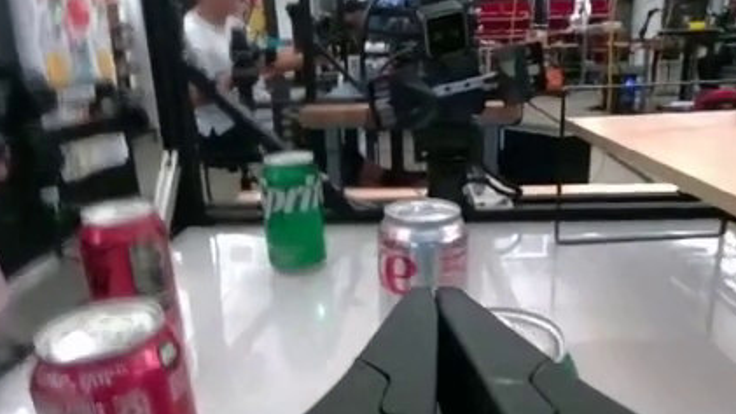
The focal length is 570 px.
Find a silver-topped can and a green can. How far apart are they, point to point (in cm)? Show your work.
Silver-topped can: pixel (423, 234), depth ≈ 38.7 cm
Green can: pixel (291, 177), depth ≈ 59.6 cm
Gap across the image ≈ 13.6 cm
Depth gap = 59.6 − 38.7 = 20.9 cm
Distance = √(gap across the image² + depth gap²) = √(13.6² + 20.9²) = 24.9 cm
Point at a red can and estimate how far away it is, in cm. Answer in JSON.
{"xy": [109, 383], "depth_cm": 23.6}
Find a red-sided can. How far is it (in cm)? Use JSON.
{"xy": [124, 233], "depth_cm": 42.5}
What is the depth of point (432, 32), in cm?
58.6
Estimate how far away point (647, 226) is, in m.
0.73
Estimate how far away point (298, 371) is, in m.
0.44
